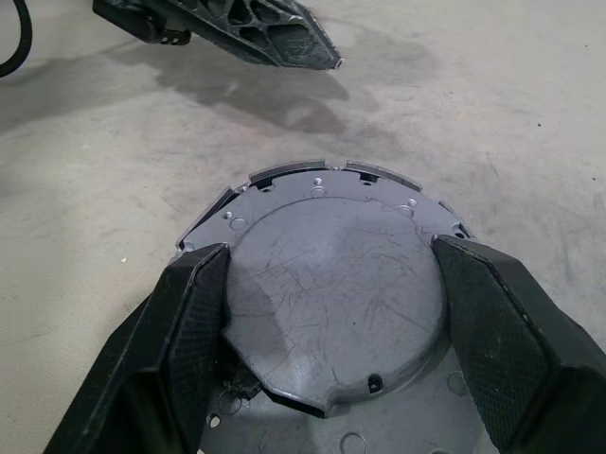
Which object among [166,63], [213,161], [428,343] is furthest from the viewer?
[166,63]

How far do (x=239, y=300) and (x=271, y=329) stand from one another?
0.012m

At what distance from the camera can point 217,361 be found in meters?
0.087

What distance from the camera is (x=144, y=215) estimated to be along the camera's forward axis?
143 millimetres

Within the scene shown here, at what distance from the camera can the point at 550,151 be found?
0.167 metres

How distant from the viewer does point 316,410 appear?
0.077 m

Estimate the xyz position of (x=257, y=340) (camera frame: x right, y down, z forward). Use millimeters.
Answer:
(-9, 27, 86)

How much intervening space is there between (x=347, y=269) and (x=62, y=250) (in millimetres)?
104

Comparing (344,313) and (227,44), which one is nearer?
(344,313)

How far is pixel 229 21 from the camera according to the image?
160 millimetres

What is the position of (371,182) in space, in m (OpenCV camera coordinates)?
(0.024, -0.014, 0.124)

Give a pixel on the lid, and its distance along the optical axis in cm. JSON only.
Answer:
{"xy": [330, 284], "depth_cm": 9.5}

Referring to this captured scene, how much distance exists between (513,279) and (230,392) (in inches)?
2.49

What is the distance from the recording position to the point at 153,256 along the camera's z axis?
0.132 meters

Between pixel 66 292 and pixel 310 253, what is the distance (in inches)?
3.30

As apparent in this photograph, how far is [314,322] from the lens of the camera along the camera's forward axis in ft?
0.291

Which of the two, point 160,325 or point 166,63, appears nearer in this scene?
point 160,325

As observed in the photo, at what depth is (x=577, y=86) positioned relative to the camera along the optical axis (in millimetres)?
197
